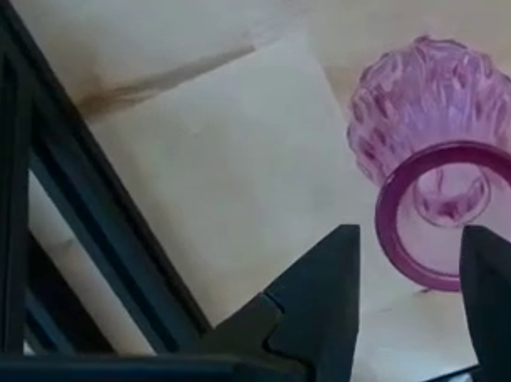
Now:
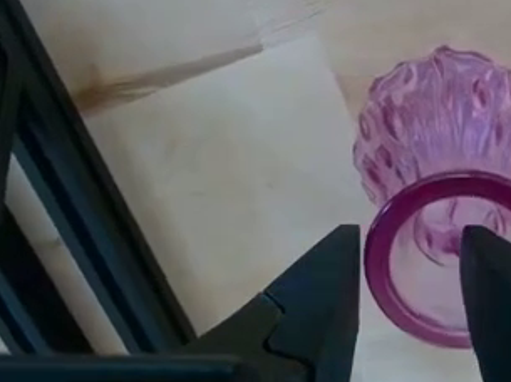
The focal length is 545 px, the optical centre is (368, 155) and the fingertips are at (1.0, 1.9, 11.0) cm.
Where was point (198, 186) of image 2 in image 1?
[202, 182]
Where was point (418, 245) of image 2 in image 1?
[418, 211]
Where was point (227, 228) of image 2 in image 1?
[233, 219]
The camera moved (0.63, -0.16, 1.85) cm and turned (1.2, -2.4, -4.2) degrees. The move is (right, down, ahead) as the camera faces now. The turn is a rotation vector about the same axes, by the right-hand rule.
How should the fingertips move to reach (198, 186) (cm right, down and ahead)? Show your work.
Match in image 1: (202, 182)
Lens distortion: small
Without the rotation = (202, 182) rotated by (-1.2, 2.4, 4.2) degrees = (225, 182)
Parallax in x = 225 - 198 = 27 px
Pixels from centre = 225 - 368 = -143 px
Depth = (focal length * move right - pixels from centre * move ahead) / parallax = (545 * 0.63 - (-143) * 1.85) / 27 = (343.35 - (-264.55)) / 27 = 607.9 / 27 = 22.5 cm
Right of the camera = (x - centre x) * depth / focal length = (198 - 368) * 22.5 / 545 = -7.0 cm
Down from the camera = (y - centre y) * depth / focal length = (186 - 155) * 22.5 / 545 = 1.3 cm
Offset = (right, down, depth) - fingertips = (-7.0, 1.3, 22.5) - (1.0, 1.9, 11.0) = (-8.0, -0.6, 11.5) cm
Between the fingers? no
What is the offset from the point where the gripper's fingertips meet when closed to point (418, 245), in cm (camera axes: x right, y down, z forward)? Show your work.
Match in image 1: (418, 211)
Lens distortion: small
Without the rotation = (418, 211) rotated by (-1.2, 2.4, 4.2) degrees = (437, 227)
Parallax in x = 437 - 418 = 19 px
Pixels from centre = 437 - 368 = 69 px
Depth = (focal length * move right - pixels from centre * move ahead) / parallax = (545 * 0.63 - 69 * 1.85) / 19 = (343.35 - 127.65) / 19 = 215.7 / 19 = 11.4 cm
Right of the camera = (x - centre x) * depth / focal length = (418 - 368) * 11.4 / 545 = 1.0 cm
Down from the camera = (y - centre y) * depth / focal length = (245 - 155) * 11.4 / 545 = 1.9 cm
Offset = (right, down, depth) - fingertips = (1.0, 1.9, 11.4) - (1.0, 1.9, 11.0) = (0.0, 0.0, 0.4) cm
Between the fingers? yes
